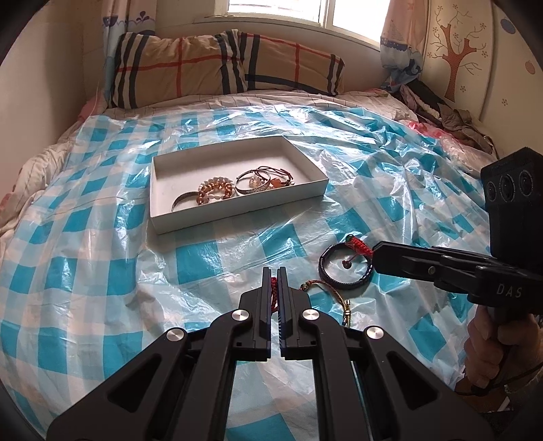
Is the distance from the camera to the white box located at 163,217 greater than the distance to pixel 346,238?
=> no
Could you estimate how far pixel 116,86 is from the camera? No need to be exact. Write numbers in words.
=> fifty-nine centimetres
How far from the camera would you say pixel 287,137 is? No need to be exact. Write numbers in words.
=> fifty-one centimetres
